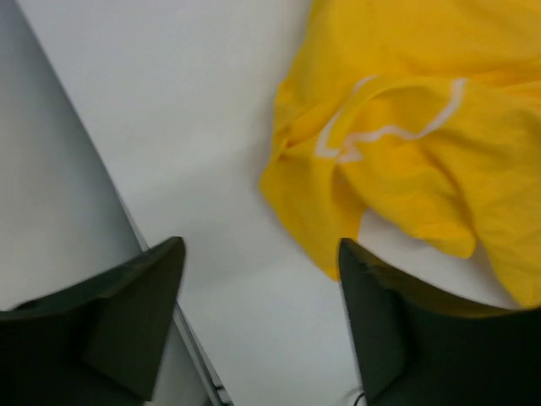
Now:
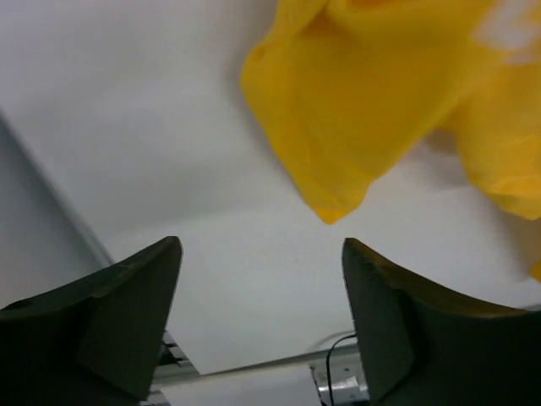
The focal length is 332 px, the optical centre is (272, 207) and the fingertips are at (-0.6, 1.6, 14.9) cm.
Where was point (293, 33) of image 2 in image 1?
[275, 160]
